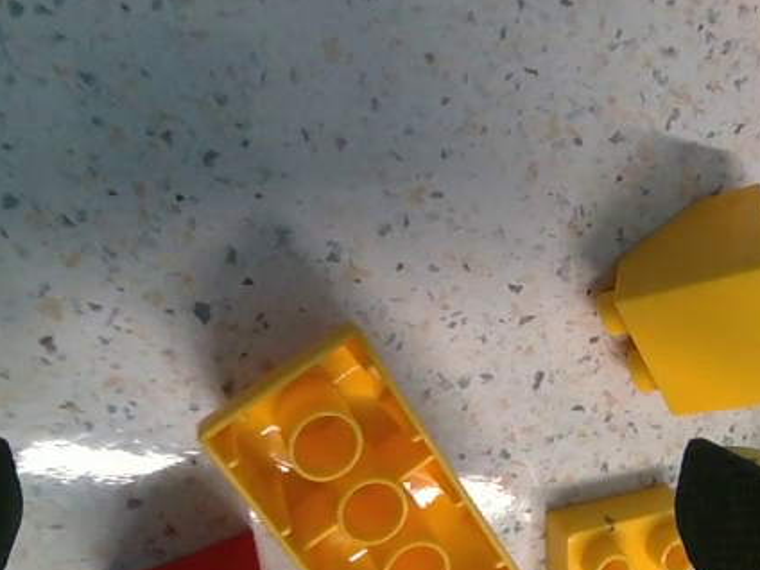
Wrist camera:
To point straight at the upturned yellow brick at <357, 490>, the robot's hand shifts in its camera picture down.
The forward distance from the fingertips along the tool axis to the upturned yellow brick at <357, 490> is 0.023 metres.
